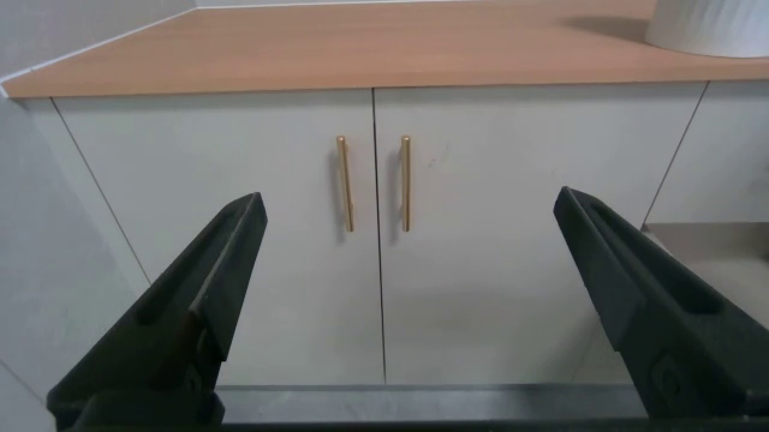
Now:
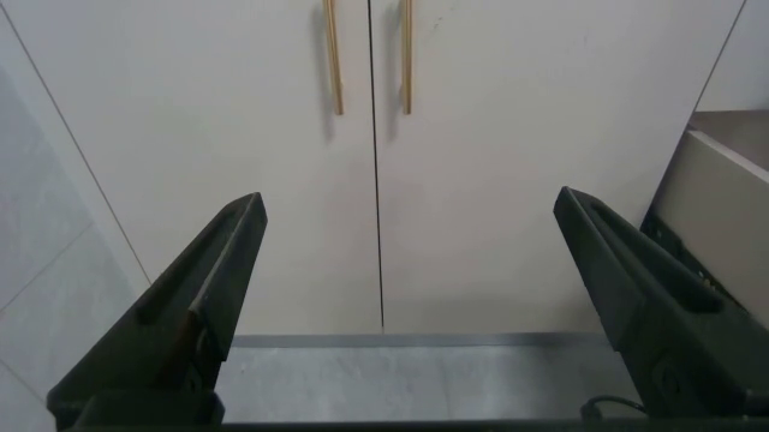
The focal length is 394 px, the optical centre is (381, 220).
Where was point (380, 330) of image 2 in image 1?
[382, 381]
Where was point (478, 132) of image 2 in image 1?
[466, 237]
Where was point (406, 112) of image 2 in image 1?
[406, 229]
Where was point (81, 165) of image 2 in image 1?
[130, 257]
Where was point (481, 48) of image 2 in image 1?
[467, 180]
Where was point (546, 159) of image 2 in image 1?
[524, 256]
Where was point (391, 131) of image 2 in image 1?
[393, 237]
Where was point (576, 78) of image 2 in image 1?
[547, 200]
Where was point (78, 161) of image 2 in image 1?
[128, 255]
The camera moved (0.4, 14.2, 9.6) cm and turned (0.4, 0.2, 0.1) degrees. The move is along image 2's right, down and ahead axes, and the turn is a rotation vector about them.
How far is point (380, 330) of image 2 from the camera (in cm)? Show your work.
In image 1: (382, 381)
Lens distortion: small
With the camera's turn undone = (382, 381) rotated by (-0.4, -0.2, -0.1) degrees = (381, 384)
Shift in y = 384 - 330 = 54 px
Pixels from centre = 384 - 220 = 164 px
Depth = (focal length * move down - pixels from centre * move ahead) / shift = (394 * 14.2 - 164 * 9.6) / 54 = (5594.8 - 1574.4) / 54 = 4020.4 / 54 = 74.5 cm
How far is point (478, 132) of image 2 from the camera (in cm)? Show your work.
In image 1: (466, 237)
Lens distortion: small
With the camera's turn undone = (466, 237) rotated by (-0.4, -0.2, -0.1) degrees = (465, 240)
Shift in y = 240 - 132 = 108 px
Pixels from centre = 240 - 220 = 20 px
Depth = (focal length * move down - pixels from centre * move ahead) / shift = (394 * 14.2 - 20 * 9.6) / 108 = (5594.8 - 192) / 108 = 5402.8 / 108 = 50.0 cm
